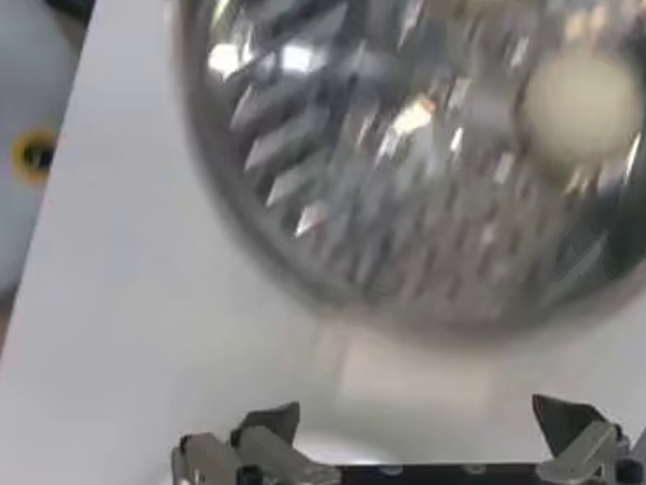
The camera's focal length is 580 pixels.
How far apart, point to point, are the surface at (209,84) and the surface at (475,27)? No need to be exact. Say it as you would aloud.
sixteen centimetres

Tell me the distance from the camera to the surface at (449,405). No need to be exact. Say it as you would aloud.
forty-eight centimetres

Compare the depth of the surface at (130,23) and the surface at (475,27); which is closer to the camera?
the surface at (475,27)

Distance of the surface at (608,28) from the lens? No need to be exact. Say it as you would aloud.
thirty-four centimetres

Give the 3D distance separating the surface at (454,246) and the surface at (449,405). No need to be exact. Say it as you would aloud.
twenty centimetres

